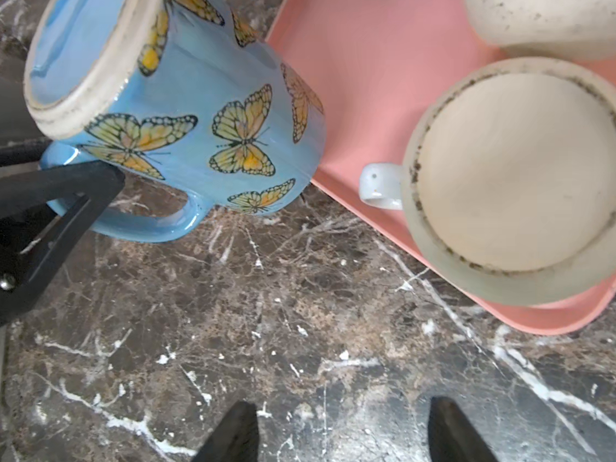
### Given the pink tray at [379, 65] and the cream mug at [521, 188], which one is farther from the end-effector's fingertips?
pink tray

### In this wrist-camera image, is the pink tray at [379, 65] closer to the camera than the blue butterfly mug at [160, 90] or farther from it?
farther

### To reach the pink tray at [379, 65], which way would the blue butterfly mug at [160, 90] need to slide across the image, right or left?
right

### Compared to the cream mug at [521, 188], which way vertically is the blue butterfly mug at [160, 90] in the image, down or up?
up

